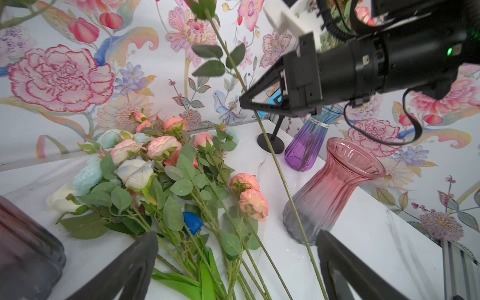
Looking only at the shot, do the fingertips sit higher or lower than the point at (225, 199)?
In the shot, the fingertips appear lower than the point at (225, 199).

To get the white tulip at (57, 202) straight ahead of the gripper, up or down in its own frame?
Shift down.

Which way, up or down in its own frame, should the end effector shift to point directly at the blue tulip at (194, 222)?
Move down.

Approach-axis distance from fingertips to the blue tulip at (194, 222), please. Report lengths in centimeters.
Estimated 15.8 centimeters.

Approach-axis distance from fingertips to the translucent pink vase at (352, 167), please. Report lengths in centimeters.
Estimated 15.6 centimeters.

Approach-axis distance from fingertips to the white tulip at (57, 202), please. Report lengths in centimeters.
Estimated 14.4 centimeters.

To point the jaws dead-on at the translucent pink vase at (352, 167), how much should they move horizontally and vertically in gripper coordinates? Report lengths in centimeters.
Go 17.8 centimeters right and 5.6 centimeters down.

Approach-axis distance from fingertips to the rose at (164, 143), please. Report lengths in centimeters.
Estimated 26.1 centimeters.

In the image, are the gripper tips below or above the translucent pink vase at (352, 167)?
The gripper tips appear below the translucent pink vase at (352, 167) in the image.

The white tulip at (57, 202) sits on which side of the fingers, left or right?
It's left for the white tulip at (57, 202).

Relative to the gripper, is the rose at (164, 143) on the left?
yep

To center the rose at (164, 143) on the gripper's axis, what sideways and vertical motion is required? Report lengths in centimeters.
Shift 15.7 centimeters left and 6.8 centimeters down.

